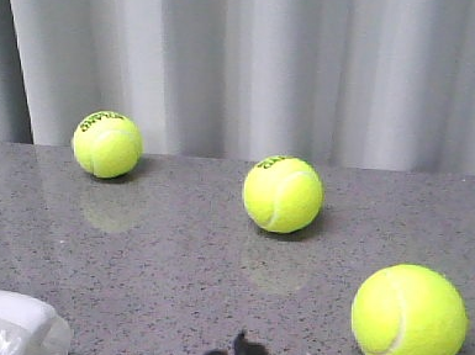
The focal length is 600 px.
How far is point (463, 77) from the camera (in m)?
0.607
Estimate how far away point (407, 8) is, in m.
0.565
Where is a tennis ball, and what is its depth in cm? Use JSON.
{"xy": [410, 323], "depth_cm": 34.1}
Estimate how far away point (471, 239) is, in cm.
51.9
